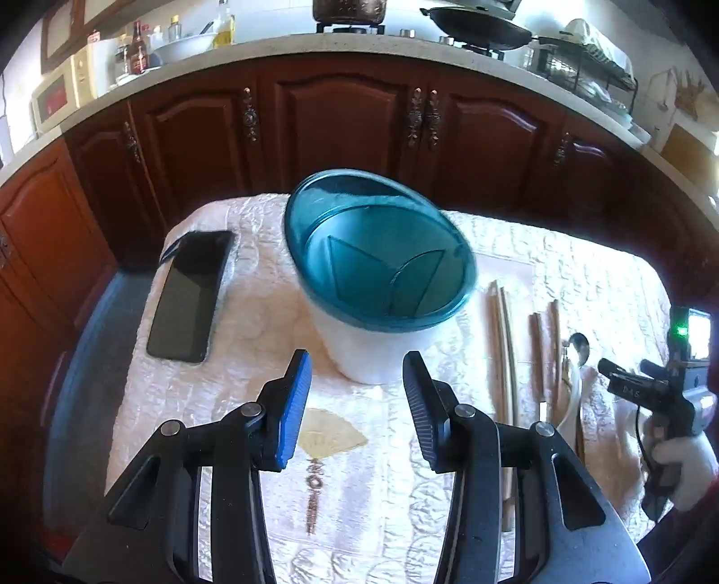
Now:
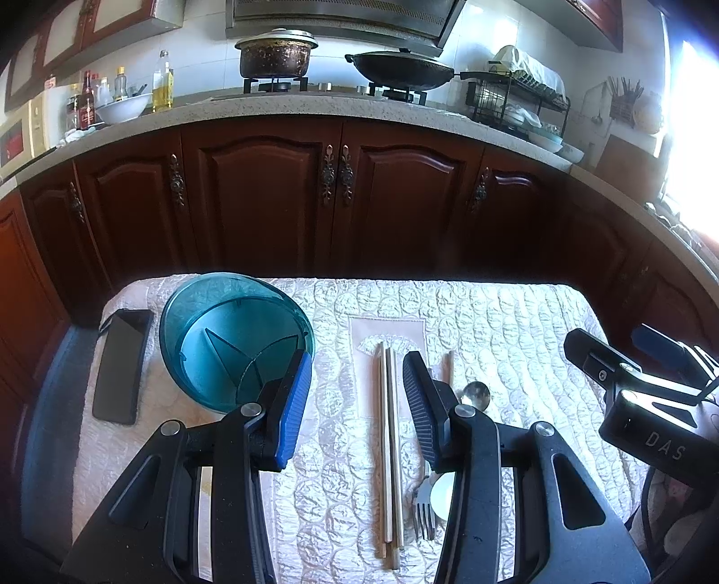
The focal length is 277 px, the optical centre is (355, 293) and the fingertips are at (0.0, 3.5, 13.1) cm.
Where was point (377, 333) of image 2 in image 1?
[491, 271]
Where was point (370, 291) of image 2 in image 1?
[485, 226]
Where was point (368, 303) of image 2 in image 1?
[484, 238]
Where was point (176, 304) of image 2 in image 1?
[300, 202]
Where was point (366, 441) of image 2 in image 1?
[487, 383]
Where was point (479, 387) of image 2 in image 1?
[581, 339]
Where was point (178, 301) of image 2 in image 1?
[301, 199]
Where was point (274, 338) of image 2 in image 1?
[417, 250]
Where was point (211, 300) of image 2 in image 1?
[340, 200]
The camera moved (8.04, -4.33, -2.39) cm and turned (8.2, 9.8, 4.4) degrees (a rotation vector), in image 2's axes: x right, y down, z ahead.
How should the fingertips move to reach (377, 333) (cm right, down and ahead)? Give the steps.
Same point in image 1: (491, 271)
Lens distortion: too large to triangulate
Estimated depth ≈ 35.4 cm
Right of the camera = (x - centre x) × depth / focal length = (377 - 355) × 35.4 / 277 = 2.8 cm
Down from the camera = (y - centre y) × depth / focal length = (333 - 293) × 35.4 / 277 = 5.1 cm
From the fingertips = (right, down, depth) - fingertips = (2.8, 5.1, 35.4) - (0.0, 3.5, 13.1) = (2.8, 1.6, 22.3) cm
Is that point where the fingertips would close? no
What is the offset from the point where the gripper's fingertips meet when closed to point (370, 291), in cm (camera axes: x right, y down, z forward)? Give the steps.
Same point in image 1: (485, 226)
Lens distortion: too large to triangulate
Estimated depth ≈ 36.6 cm
Right of the camera = (x - centre x) × depth / focal length = (370 - 355) × 36.6 / 277 = 2.0 cm
Down from the camera = (y - centre y) × depth / focal length = (291 - 293) × 36.6 / 277 = -0.3 cm
From the fingertips = (right, down, depth) - fingertips = (2.0, -0.3, 36.6) - (0.0, 3.5, 13.1) = (2.0, -3.8, 23.5) cm
Is that point where the fingertips would close? no
